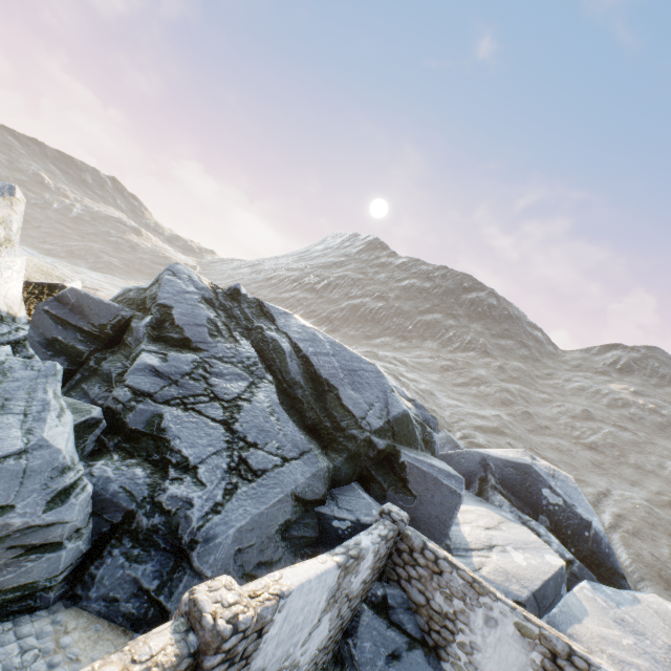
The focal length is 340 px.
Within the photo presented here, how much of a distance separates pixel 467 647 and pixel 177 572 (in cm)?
655

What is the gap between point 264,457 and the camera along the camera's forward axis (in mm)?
8695

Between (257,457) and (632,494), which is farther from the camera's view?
(632,494)

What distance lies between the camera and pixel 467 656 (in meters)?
7.47

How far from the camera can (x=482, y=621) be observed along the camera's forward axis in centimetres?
750

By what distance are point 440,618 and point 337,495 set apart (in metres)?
3.91

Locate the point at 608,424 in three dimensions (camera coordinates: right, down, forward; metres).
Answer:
(43.60, 14.14, 53.56)

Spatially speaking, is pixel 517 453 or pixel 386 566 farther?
pixel 517 453

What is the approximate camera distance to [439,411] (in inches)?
1550

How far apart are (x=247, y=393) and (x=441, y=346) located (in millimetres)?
70712

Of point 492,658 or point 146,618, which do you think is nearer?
point 146,618

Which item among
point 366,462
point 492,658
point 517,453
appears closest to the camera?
point 492,658

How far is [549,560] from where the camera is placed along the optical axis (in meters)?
10.9

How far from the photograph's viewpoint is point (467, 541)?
436 inches

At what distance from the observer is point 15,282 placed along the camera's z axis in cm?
990

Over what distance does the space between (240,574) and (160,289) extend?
32.9ft

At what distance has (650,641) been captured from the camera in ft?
31.0

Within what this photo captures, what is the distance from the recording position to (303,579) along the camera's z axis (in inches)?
207

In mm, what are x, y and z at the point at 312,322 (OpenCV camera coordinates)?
(-5270, -3064, 78438)

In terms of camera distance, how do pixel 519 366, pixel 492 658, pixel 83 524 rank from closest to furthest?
pixel 83 524 < pixel 492 658 < pixel 519 366

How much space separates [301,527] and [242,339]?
6598mm

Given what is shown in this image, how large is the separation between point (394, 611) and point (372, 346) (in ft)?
214

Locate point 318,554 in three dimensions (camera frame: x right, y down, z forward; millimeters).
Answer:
(-483, 6098, 9359)
